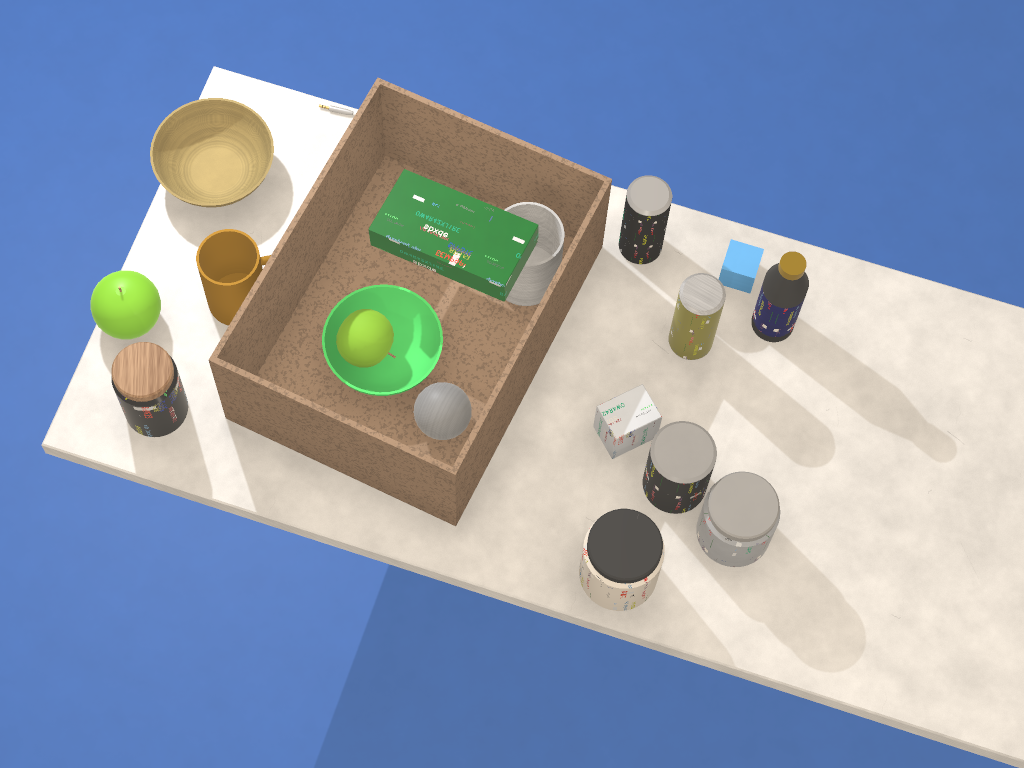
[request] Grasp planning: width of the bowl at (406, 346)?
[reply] Close to 14 centimeters.
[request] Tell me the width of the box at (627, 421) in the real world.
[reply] About 8 centimeters, judging by the image.
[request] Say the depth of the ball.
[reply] 223 centimeters, roughly.
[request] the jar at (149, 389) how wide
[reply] I'd estimate 7 centimeters.
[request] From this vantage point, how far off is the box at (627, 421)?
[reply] Depth: 224 centimeters.
